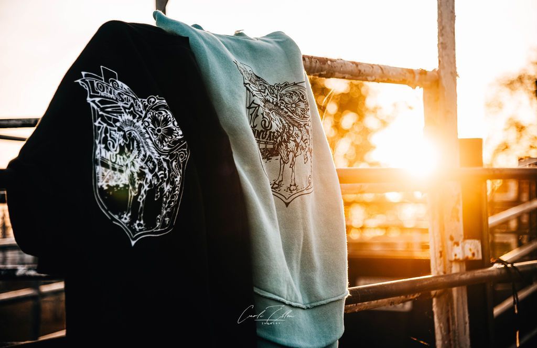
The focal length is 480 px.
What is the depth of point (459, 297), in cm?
117.9
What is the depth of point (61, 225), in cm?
53.9
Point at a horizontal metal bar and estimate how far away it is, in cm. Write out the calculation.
Pixel: (367, 72)
Opposite edges: (304, 64), (437, 80)
Apparent span = √((437 - 304)² + (80 - 64)²) = 134 px
Physical span ≈ 30.0 cm
Distance from the camera = focal length × physical span / apparent span = 480 × 30.0 / 134 = 107.5 cm
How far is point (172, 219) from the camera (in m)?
0.621
